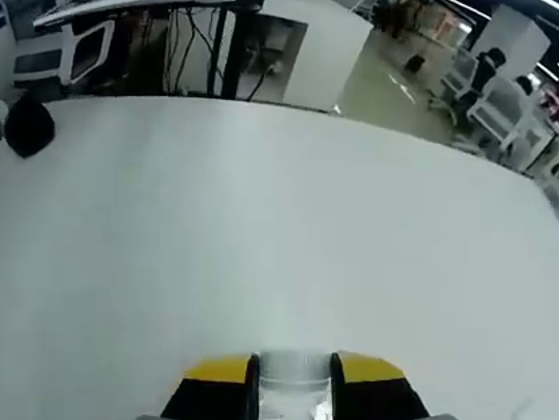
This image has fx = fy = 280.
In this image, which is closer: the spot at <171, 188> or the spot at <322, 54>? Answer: The spot at <171, 188>
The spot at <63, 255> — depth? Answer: 0.175 m
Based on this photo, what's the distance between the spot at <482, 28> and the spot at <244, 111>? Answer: 4.838 m
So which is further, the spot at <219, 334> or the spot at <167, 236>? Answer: The spot at <167, 236>
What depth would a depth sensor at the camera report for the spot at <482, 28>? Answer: 2.831 m
